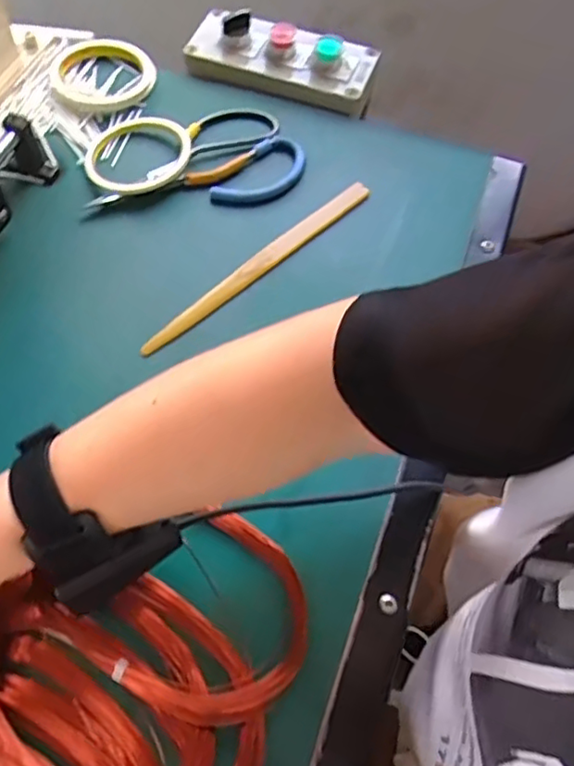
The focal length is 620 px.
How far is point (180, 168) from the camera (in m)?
0.510
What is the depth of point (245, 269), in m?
0.473
